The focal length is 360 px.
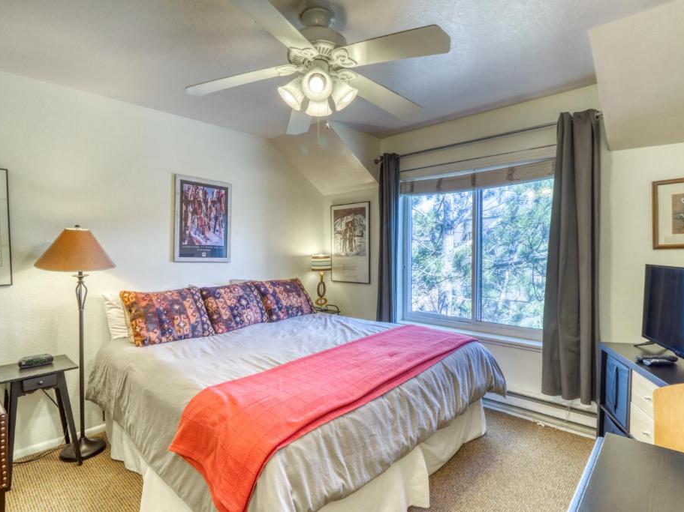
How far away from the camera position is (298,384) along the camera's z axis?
163 centimetres

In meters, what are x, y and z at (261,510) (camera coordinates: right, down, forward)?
(-0.26, 0.82, 1.15)

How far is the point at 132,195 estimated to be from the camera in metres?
2.82

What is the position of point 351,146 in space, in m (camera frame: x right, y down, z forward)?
(0.10, -1.09, 3.55)

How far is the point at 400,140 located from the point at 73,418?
12.0ft

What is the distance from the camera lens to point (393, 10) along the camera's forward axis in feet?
5.65

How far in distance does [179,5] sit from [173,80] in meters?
0.84

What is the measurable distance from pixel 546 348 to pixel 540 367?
0.26m

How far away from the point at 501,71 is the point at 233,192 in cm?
245

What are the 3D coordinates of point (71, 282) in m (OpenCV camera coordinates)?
(-1.91, 0.19, 2.51)

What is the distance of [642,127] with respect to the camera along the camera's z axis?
2.24 meters

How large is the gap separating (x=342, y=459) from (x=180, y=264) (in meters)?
2.33

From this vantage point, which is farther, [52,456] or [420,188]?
[420,188]

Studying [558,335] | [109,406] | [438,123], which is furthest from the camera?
[438,123]

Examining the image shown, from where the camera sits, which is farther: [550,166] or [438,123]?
[438,123]

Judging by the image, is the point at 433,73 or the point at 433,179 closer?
the point at 433,73

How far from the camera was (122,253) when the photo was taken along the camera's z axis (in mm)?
2768

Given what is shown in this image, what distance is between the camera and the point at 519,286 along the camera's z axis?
3086 millimetres

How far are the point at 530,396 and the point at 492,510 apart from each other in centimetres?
128

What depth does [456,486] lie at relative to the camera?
6.68 ft

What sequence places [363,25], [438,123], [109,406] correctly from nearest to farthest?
[363,25], [109,406], [438,123]

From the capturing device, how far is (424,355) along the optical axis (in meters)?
2.10

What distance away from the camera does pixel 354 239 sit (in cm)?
404
